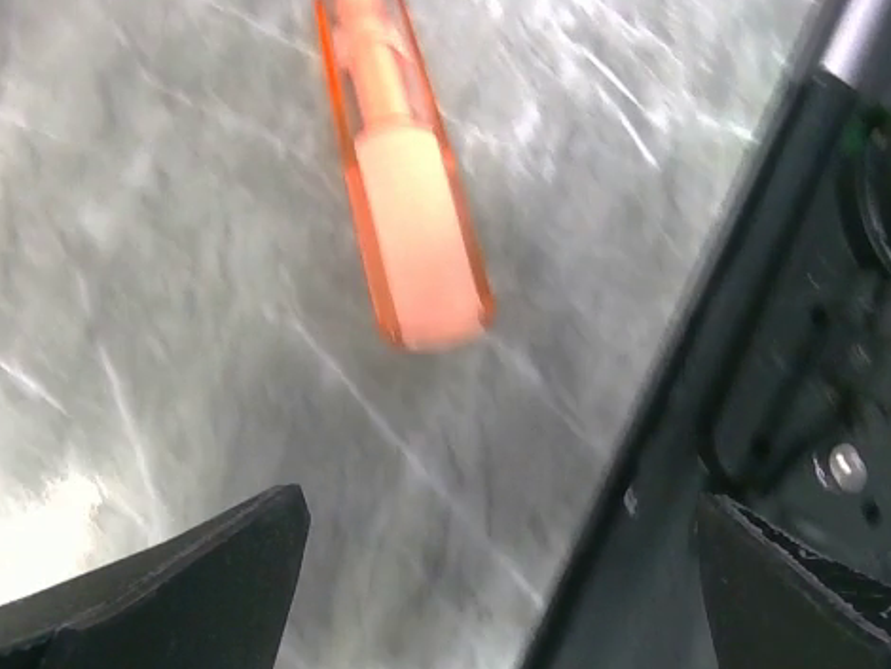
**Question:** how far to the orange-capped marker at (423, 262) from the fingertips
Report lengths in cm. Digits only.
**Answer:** 5.8

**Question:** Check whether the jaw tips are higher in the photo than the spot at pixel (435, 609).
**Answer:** yes

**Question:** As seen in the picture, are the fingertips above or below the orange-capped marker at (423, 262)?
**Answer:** below

